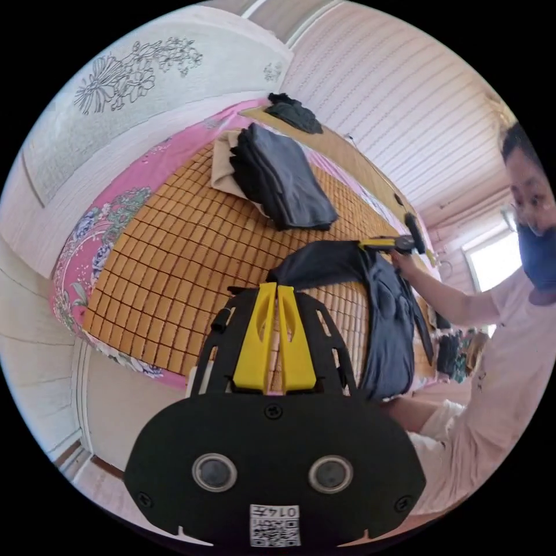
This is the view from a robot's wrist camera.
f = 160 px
Is the spot at (384, 260) more in the foreground than the spot at (171, 165)? Write 1 for yes and 0 for no.
0
Is the spot at (192, 328) more in the foreground than the spot at (242, 268)? Write 1 for yes and 0 for no.
1
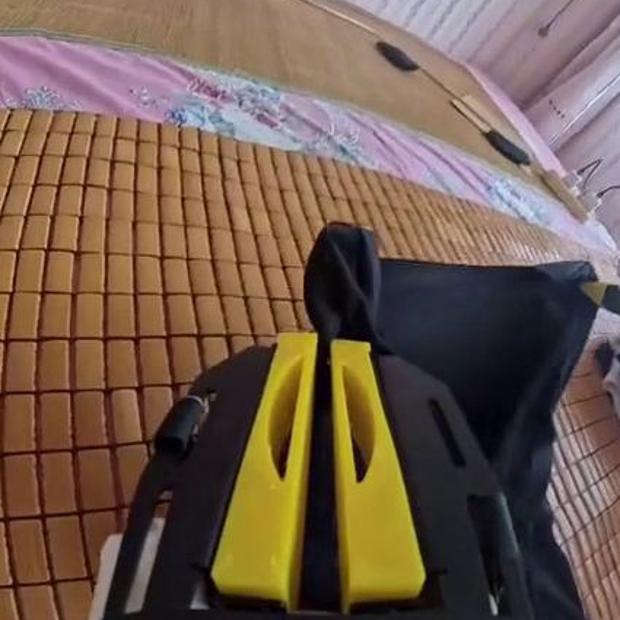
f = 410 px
Is the spot at (528, 62) more in the foreground than the spot at (130, 423)? Write 1 for yes and 0 for no.
0
Is the spot at (126, 326) more in the foreground than the spot at (226, 574)? Write 1 for yes and 0 for no.
0
